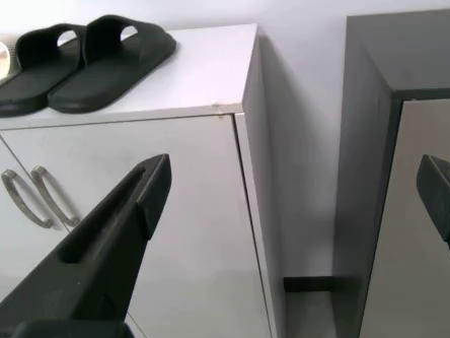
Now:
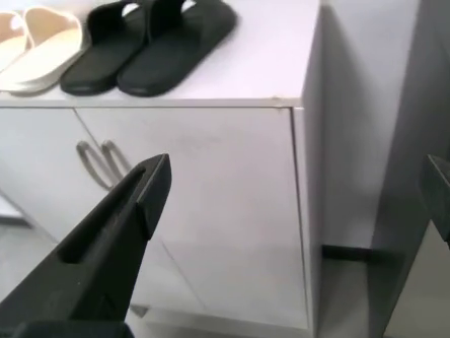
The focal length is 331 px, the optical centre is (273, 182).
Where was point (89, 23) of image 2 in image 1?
[18, 49]
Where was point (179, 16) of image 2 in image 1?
[118, 43]
